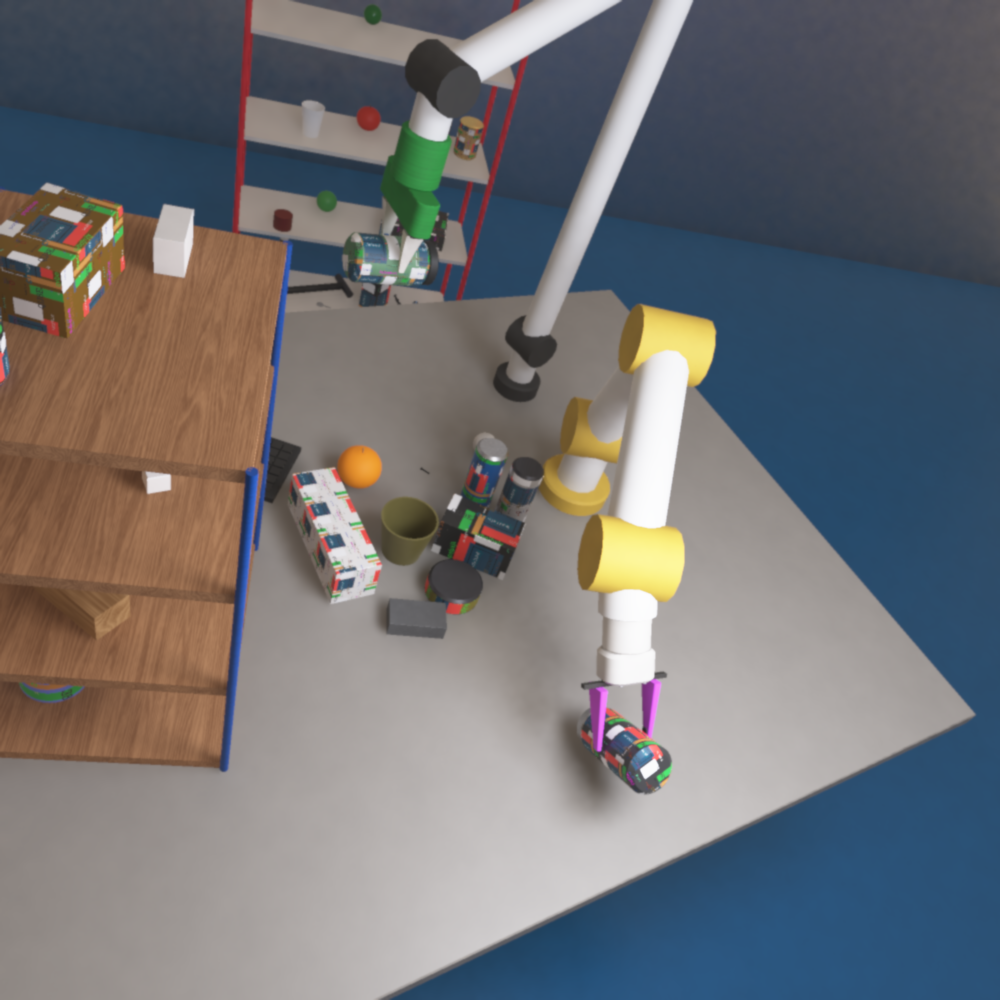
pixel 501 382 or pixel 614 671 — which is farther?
pixel 501 382

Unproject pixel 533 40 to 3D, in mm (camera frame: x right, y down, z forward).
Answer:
(43, -595, 1157)

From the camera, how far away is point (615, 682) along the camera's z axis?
3.662 ft

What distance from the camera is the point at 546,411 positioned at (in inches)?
68.60

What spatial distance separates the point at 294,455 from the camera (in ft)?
4.810

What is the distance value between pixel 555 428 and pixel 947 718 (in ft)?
2.746

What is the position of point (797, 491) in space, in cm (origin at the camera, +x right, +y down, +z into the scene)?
(103.4, -3.0, 310.6)

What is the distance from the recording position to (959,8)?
3.673m

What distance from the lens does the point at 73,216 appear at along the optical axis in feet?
2.592

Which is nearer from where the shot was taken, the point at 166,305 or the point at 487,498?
the point at 166,305

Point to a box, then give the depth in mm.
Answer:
(333, 535), 1298 mm

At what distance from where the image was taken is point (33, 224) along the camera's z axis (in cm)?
76.8

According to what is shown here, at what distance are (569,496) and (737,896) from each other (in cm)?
110.3

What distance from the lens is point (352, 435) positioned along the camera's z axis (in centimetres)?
155.4

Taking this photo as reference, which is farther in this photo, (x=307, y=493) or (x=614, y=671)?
(x=307, y=493)

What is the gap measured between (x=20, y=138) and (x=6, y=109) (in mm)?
222

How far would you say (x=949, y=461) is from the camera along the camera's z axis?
3493 mm

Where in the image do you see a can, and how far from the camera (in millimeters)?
(485,471), 1427 millimeters

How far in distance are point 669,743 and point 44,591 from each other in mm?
844
